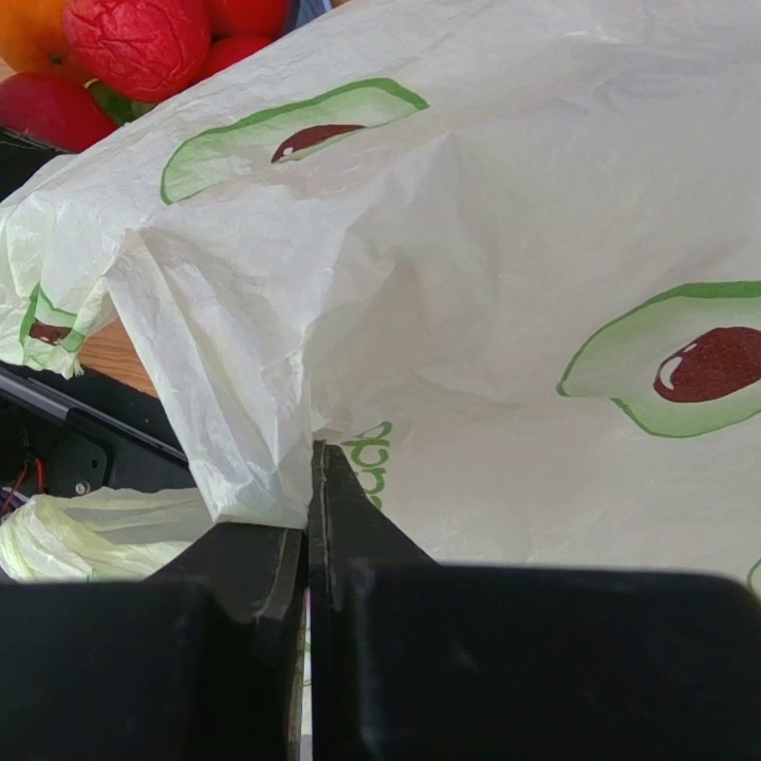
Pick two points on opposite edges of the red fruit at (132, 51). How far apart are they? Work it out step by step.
Real size ≈ 6.2 cm
Edge pixels: (74, 51), (207, 51)
Size in the image = 207 - 74 = 133 px
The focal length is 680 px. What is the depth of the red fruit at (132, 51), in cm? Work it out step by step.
Depth = focal length · real size / size in the image = 680 · 6.2 / 133 = 31.7 cm
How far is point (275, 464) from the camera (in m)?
0.11
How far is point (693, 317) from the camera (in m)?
0.20
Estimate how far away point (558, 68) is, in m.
0.17
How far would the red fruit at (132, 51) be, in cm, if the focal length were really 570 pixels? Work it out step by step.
Depth = focal length · real size / size in the image = 570 · 6.2 / 133 = 26.6 cm
